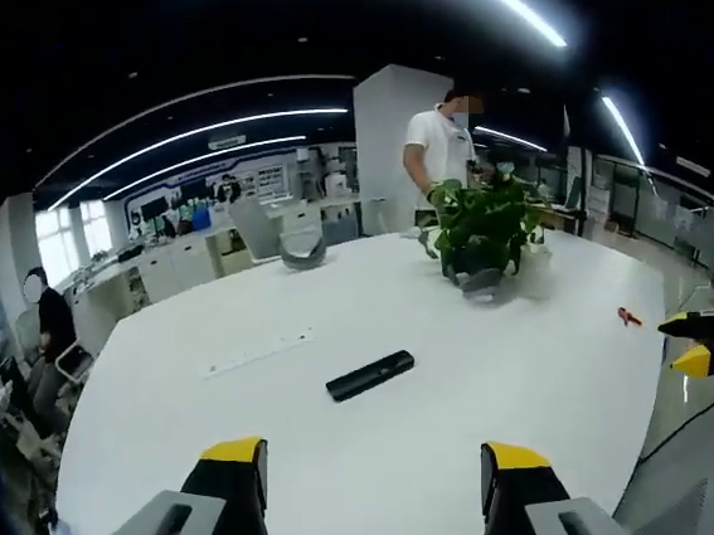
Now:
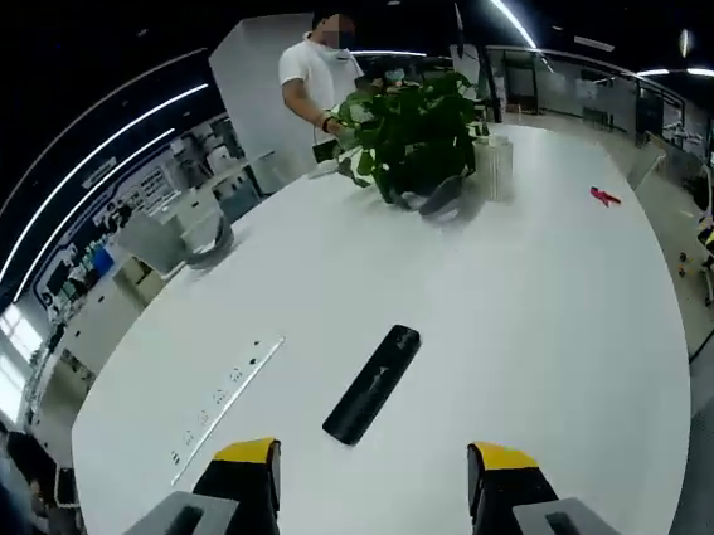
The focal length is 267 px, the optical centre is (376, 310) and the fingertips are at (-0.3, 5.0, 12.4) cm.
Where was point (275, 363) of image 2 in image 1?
[312, 344]
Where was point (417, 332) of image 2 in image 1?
[413, 361]
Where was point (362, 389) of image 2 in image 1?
[363, 374]
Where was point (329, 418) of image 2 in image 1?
[333, 381]
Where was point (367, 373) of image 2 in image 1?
[372, 367]
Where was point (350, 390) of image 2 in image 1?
[355, 372]
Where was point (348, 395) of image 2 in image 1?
[352, 374]
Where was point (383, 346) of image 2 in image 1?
[389, 358]
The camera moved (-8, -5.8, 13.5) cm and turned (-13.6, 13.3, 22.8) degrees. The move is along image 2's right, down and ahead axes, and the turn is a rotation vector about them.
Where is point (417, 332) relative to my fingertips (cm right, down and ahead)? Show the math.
Same point in image 1: (413, 361)
Lens distortion: small
With the camera's turn undone = (413, 361) rotated by (13.6, -13.3, -22.8) degrees = (356, 292)
Parallax in x = 356 - 417 = -61 px
Pixels from centre = 356 - 376 = -20 px
Depth = (focal length * move right - pixels from centre * move ahead) / parallax = (267 * (-8) - (-20) * 13.5) / (-61) = (-2136 - (-270)) / (-61) = -1866 / (-61) = 30.6 cm
Right of the camera: about 4.7 cm
Down from the camera: about 2.7 cm
From the fingertips = (right, down, depth) - fingertips = (4.7, 2.7, 30.6) - (-0.3, 5.0, 12.4) = (5.0, -2.3, 18.2) cm
Between the fingers? no
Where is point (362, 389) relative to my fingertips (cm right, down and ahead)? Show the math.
Same point in image 1: (363, 374)
Lens distortion: small
With the camera's turn undone = (363, 374) rotated by (13.6, -13.3, -22.8) degrees = (316, 324)
Parallax in y = 324 - 389 = -65 px
Pixels from centre = 324 - 310 = 14 px
Depth = (focal length * move down - pixels from centre * move ahead) / parallax = (267 * (-5.8) - 14 * 13.5) / (-65) = (-1548.6 - 189) / (-65) = -1737.6 / (-65) = 26.7 cm
Right of the camera: about -1.5 cm
Down from the camera: about 8.2 cm
From the fingertips = (right, down, depth) - fingertips = (-1.5, 8.2, 26.7) - (-0.3, 5.0, 12.4) = (-1.2, 3.2, 14.3) cm
Between the fingers? no
